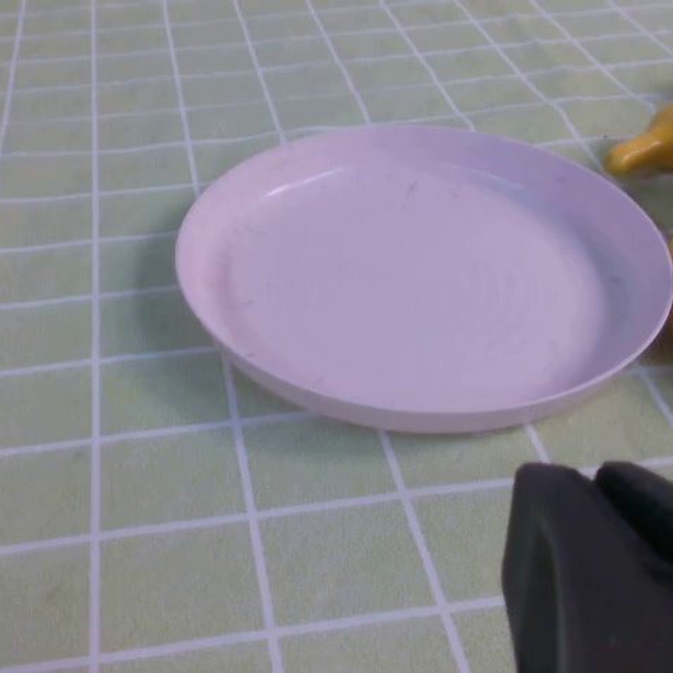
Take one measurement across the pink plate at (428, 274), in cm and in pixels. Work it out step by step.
True size ≈ 17.7 cm
Edges: (176, 255), (670, 304)
Size in the image = √((670 − 176)² + (304 − 255)²) = 496 px
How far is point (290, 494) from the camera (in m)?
0.262
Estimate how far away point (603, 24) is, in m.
0.524
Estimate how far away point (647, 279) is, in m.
0.307
